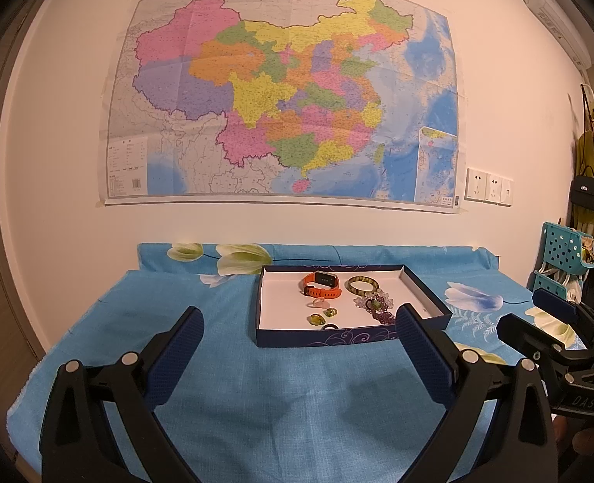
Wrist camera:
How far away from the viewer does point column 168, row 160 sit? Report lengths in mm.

454 mm.

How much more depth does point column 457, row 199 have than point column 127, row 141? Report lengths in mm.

108 mm.

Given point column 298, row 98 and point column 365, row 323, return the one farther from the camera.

Point column 298, row 98.

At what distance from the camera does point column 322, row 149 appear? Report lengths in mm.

474 mm.

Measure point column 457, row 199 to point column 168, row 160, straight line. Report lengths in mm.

728 mm.

